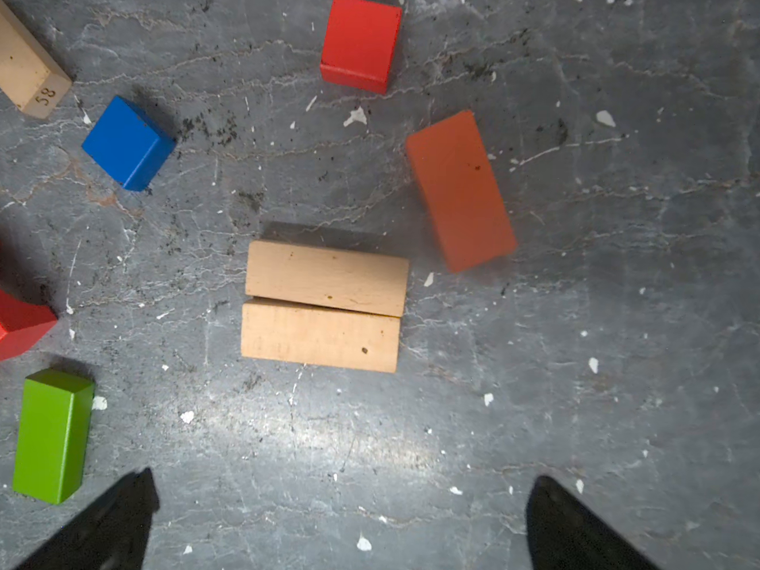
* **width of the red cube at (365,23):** 30 millimeters
